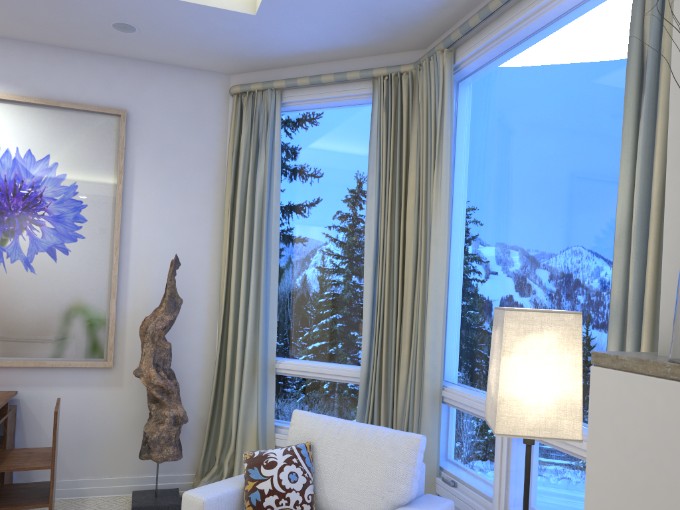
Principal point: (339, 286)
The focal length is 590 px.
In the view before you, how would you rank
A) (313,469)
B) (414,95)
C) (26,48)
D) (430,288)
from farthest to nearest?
(26,48), (414,95), (430,288), (313,469)

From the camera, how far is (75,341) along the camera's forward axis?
10.8 feet

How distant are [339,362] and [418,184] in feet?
3.51

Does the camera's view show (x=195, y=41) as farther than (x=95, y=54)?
No

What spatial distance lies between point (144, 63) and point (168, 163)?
585mm

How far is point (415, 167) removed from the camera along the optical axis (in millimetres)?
2943

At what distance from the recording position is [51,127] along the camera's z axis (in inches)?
127

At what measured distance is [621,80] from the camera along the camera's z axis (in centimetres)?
185

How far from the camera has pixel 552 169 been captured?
7.05ft

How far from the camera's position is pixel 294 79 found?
326cm

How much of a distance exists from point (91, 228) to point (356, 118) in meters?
1.60

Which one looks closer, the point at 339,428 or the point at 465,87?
the point at 339,428

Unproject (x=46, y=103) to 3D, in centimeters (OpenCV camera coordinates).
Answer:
(-160, -100, 321)

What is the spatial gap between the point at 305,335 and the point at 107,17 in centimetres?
191

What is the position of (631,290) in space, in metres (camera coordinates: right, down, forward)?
(0.77, 0.01, 1.55)

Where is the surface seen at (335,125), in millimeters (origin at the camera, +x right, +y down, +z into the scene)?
(-24, -912, 3324)

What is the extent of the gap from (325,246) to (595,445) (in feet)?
7.70

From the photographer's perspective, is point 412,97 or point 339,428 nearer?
point 339,428

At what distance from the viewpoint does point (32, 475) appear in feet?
10.6

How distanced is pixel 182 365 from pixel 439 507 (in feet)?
6.14

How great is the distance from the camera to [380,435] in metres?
2.25

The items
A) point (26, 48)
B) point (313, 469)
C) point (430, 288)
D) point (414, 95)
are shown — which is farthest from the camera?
point (26, 48)

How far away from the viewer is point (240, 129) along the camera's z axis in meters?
3.47
